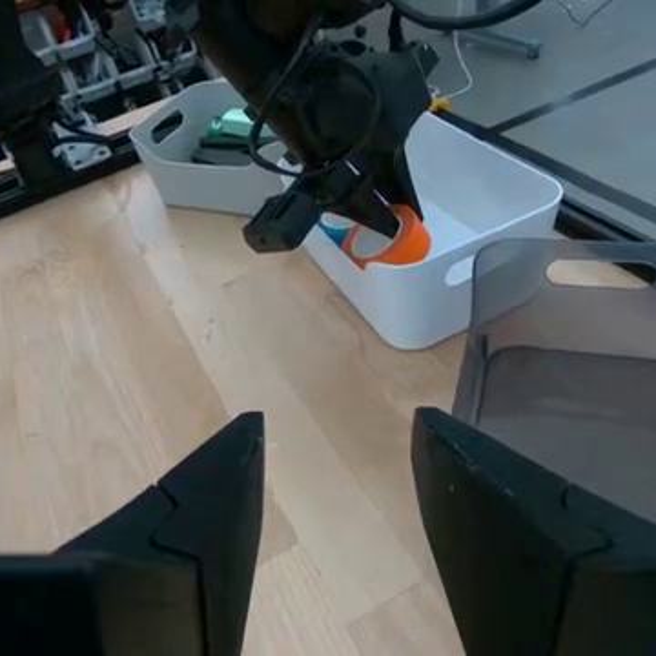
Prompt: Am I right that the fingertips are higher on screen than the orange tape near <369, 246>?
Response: No.

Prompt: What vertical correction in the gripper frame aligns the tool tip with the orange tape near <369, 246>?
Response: It's 3.3 cm down in the gripper's frame.

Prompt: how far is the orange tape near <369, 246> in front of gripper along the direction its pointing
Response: 30.5 cm in the pointing direction.

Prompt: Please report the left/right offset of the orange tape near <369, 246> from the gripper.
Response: My estimate is 5.2 cm right.

